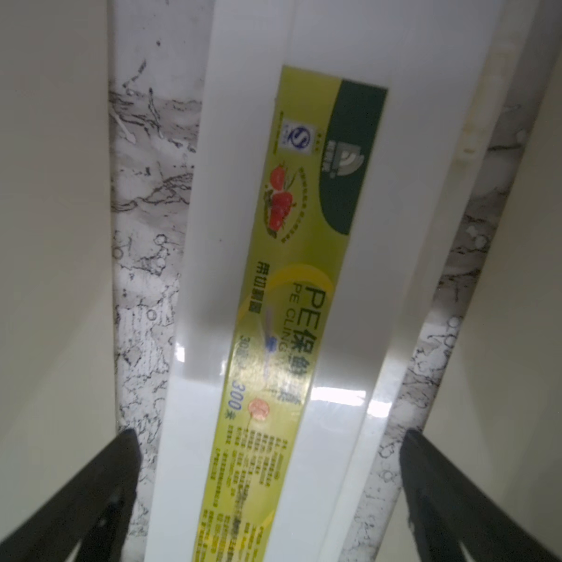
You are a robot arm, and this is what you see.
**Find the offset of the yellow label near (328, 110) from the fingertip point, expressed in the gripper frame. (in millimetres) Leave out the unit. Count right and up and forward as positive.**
(14, 87, 33)

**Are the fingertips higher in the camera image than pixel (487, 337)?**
no

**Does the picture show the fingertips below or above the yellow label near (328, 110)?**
below

